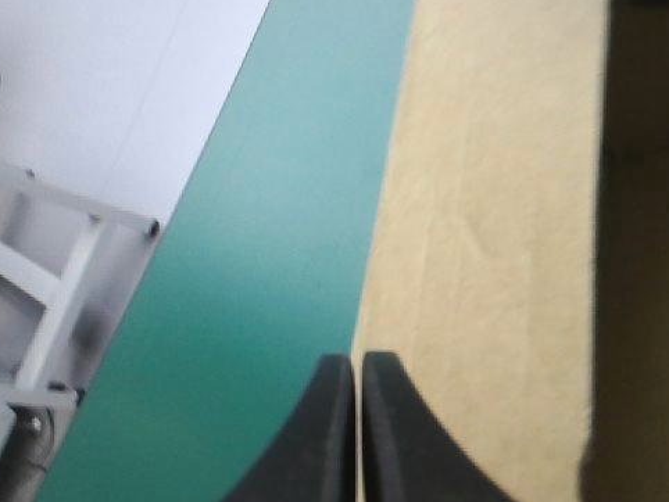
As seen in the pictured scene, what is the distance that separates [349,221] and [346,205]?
0.01m

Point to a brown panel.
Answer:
(494, 243)

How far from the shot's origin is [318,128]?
1.891ft

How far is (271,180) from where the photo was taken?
59.8cm

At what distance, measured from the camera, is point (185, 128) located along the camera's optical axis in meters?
2.11

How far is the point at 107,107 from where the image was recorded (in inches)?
95.94

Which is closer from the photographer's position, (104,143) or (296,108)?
(296,108)

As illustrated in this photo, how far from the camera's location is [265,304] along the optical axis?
0.56 meters

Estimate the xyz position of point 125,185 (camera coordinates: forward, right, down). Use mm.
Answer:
(2222, -671, -213)

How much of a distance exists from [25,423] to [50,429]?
0.412 ft

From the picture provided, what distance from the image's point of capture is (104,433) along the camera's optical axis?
645mm

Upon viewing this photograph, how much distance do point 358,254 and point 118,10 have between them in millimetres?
2425

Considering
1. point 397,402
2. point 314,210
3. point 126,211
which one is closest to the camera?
point 397,402

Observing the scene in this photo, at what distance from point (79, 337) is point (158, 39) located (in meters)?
1.03

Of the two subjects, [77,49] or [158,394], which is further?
[77,49]

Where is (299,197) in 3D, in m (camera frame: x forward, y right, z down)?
(0.568, -0.029, -0.045)

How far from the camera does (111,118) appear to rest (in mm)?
2401

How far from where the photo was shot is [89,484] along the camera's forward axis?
637mm
